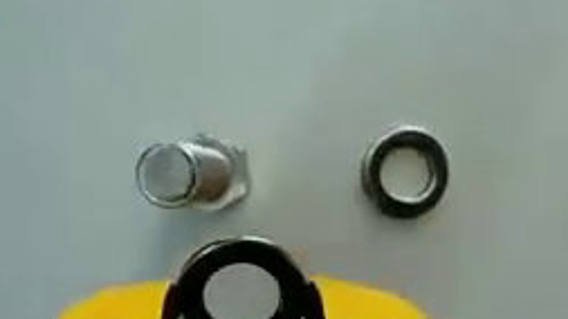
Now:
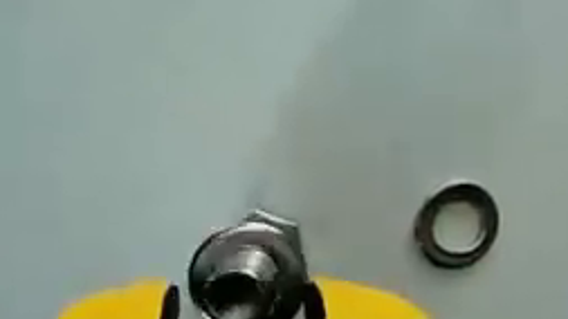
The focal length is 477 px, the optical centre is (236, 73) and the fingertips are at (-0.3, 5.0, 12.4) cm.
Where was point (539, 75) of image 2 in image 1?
[495, 41]
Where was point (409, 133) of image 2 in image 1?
[358, 95]
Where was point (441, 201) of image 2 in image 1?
[388, 146]
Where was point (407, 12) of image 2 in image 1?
out of view
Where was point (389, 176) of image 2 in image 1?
[338, 134]
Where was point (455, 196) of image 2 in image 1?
[402, 142]
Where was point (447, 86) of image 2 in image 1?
[401, 42]
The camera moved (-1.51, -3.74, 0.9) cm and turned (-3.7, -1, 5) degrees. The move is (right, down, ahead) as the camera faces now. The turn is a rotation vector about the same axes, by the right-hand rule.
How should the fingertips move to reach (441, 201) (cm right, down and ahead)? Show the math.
Match in image 1: (388, 146)
Lens distortion: too large to triangulate
Depth by eye ~ 17.5 cm
Right of the camera ~ 8.2 cm
Down from the camera ~ 5.2 cm
From the fingertips = (right, down, depth) - fingertips = (8.2, 5.2, 17.5) - (-0.3, 5.0, 12.4) = (8.5, 0.2, 5.1) cm
Would closing now pinch that exact spot? no
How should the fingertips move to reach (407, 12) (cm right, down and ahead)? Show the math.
Match in image 1: out of view, so can't triangulate
Depth by eye ~ 18.8 cm
Right of the camera ~ 7.1 cm
Down from the camera ~ -2.5 cm
From the fingertips = (right, down, depth) - fingertips = (7.1, -2.5, 18.8) - (-0.3, 5.0, 12.4) = (7.4, -7.5, 6.4) cm
Would closing now pinch that exact spot? no
